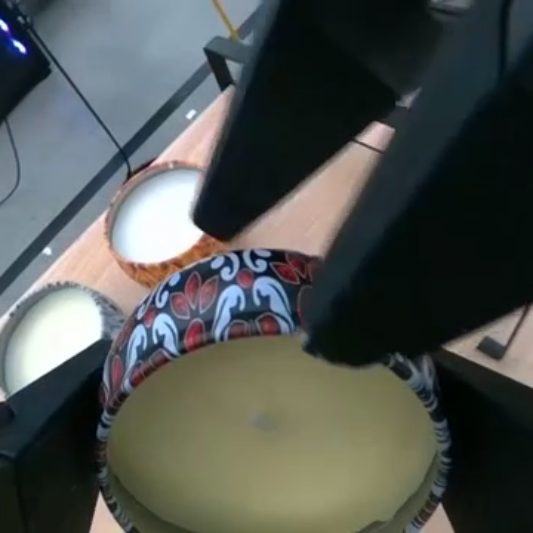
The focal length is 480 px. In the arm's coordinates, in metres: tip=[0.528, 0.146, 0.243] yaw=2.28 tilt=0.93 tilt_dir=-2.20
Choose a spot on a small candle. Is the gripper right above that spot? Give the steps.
Small candle: pixel (270, 441)
Spot straight below the gripper: (253, 354)
Gap right in the image ≈ 0.004 m
Gap up in the image ≈ -0.020 m
Image right, in the arm's axes = (cos(yaw), sin(yaw)) = (cos(2.28), sin(2.28)) = (-0.651, 0.759)
Image up, in the arm's axes = (-sin(yaw), cos(yaw)) = (-0.759, -0.651)
Move = gap right · image right + gap up · image up = 0.004 · (-0.651, 0.759) + (-0.020) · (-0.759, -0.651) = (0.013, 0.016) m
Goal = tip + move = (0.528, 0.146) + (0.013, 0.016) = (0.541, 0.162) m
Length of the move = √(0.013² + 0.016²) = 0.021 m
Lined up (within 0.02 m)? 0.021 ≥ 0.02, so no
